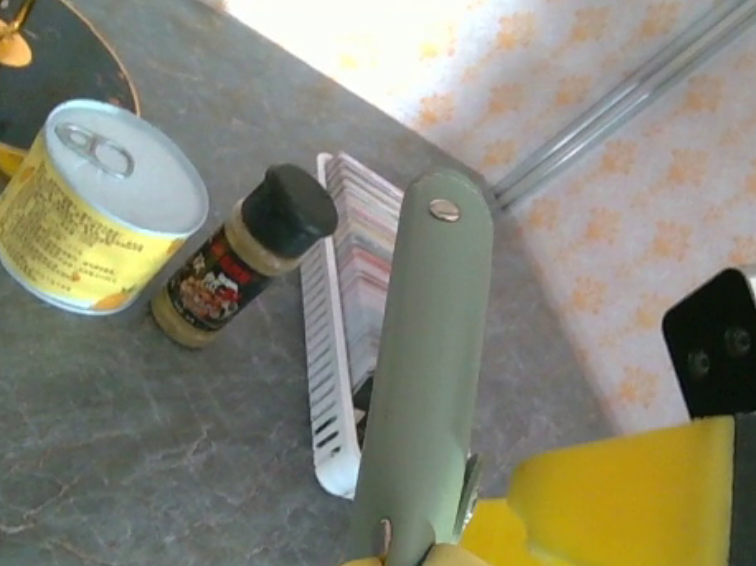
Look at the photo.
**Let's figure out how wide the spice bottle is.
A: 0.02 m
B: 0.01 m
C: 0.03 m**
C

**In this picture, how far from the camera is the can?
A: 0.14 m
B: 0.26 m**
B

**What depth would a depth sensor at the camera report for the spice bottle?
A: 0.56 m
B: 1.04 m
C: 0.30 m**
C

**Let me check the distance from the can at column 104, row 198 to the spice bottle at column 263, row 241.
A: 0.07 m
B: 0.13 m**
A

